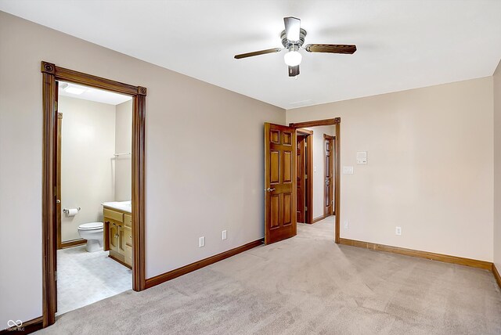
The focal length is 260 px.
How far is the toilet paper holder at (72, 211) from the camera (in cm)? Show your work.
Edge pixels: (62, 211), (80, 210)
True size ≈ 29.4 cm
Size in pixels = √((80 - 62)² + (211 - 210)²) = 18 px
Depth = focal length × true size / size in pixels = 260 × 29.4 / 18 = 424.7 cm
